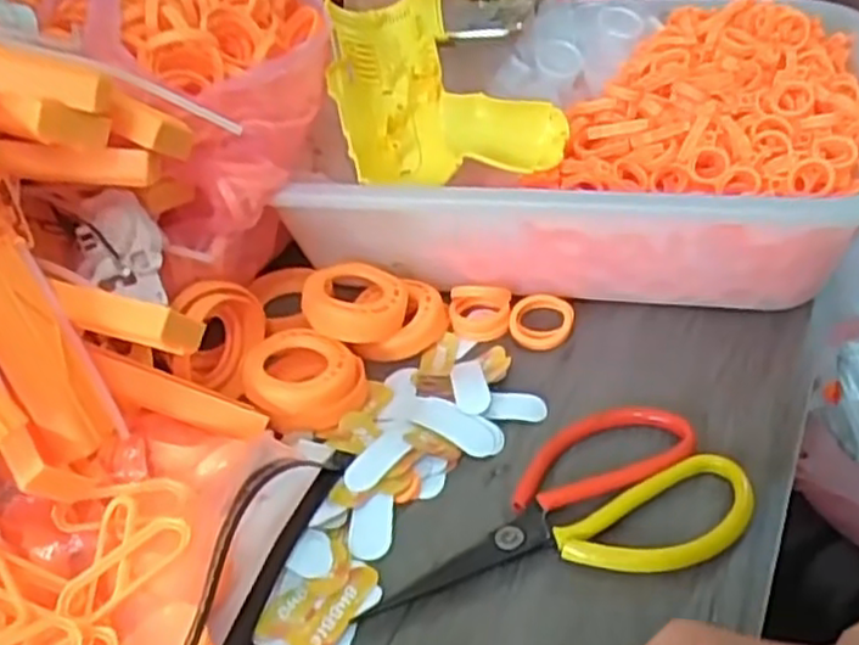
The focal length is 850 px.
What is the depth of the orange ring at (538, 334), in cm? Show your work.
Edges: (508, 321), (574, 321)
Physical span ≈ 3.8 cm
Span in the image = 574 − 508 = 66 px
Distance = focal length × physical span / span in the image = 850 × 3.8 / 66 = 48.9 cm
